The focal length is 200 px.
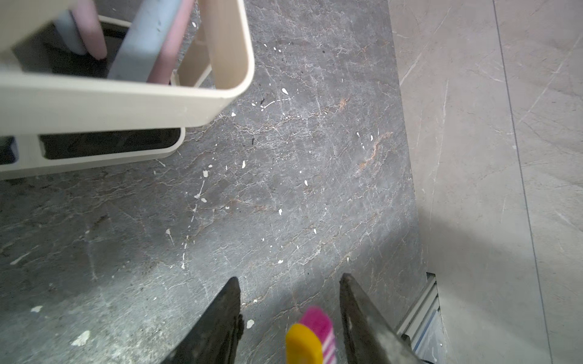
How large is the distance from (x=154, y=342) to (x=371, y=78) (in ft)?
1.503

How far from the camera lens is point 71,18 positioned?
0.315 ft

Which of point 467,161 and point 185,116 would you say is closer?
point 185,116

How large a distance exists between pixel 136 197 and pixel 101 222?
2.2cm

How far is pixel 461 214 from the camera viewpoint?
18.92 inches

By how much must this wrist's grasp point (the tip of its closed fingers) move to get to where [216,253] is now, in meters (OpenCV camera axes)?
(-0.062, 0.012, 0.076)

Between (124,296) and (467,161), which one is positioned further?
(467,161)

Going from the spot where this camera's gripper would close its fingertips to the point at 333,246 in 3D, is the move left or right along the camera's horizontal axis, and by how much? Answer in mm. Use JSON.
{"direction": "right", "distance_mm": 57}

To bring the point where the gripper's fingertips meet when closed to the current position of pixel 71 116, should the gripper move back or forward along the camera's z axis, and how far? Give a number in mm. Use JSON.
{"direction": "back", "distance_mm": 42}

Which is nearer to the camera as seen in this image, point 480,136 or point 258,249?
point 258,249

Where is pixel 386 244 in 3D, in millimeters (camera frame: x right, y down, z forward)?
(172, 119, 368)

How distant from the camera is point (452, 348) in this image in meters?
0.509

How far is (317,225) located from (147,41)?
0.730 ft

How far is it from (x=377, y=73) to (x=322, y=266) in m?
0.373

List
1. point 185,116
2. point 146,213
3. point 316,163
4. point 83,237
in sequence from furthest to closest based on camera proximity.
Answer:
point 316,163
point 146,213
point 83,237
point 185,116

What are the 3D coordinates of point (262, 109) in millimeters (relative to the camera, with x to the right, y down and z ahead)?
(-30, -64, 217)

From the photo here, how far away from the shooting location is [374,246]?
1.120 ft

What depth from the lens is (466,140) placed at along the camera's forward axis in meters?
0.467

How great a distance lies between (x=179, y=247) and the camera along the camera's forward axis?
6.04 inches

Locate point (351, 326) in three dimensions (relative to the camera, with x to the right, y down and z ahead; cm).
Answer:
(2.2, 5.3, 7.5)

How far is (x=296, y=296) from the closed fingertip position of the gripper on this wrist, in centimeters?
14.7

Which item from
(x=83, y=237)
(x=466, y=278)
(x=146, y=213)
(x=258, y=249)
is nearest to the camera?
(x=83, y=237)

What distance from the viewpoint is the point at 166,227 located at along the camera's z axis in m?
0.149

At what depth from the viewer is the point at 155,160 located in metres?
0.149

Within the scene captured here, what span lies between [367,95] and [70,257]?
0.422 meters

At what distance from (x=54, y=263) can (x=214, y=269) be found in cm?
9.2

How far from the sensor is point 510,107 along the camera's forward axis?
414 mm
